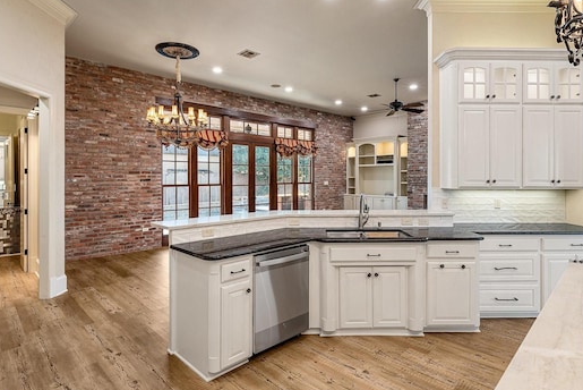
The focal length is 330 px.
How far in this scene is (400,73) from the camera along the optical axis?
6.01 meters

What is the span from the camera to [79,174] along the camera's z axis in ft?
17.9

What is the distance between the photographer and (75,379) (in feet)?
8.03

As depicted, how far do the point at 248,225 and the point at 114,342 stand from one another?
1.48 meters

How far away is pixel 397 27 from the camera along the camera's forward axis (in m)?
4.19

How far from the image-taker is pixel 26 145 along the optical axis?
15.8 ft

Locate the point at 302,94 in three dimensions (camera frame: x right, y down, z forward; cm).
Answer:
(27, -235, 764)

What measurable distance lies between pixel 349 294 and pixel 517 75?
2.83 m

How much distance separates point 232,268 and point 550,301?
184cm

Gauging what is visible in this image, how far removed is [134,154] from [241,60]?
8.40 feet

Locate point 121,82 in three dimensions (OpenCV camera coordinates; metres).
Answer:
(-2.97, -1.98, 5.83)

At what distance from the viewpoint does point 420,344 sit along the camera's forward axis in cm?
284

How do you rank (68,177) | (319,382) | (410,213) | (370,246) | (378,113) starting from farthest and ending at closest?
1. (378,113)
2. (68,177)
3. (410,213)
4. (370,246)
5. (319,382)

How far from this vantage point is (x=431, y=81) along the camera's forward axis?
3660 millimetres

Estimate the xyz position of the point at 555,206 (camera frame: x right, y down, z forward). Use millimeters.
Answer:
(3010, 131, 3718)

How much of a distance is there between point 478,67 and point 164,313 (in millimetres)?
4143

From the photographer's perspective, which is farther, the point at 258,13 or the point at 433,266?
the point at 258,13

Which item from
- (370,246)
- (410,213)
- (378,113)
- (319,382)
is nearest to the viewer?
(319,382)

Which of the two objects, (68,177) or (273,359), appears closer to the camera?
(273,359)

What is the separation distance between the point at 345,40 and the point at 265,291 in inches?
145

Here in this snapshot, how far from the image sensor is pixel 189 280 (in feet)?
8.28

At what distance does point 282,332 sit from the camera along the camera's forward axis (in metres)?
2.81
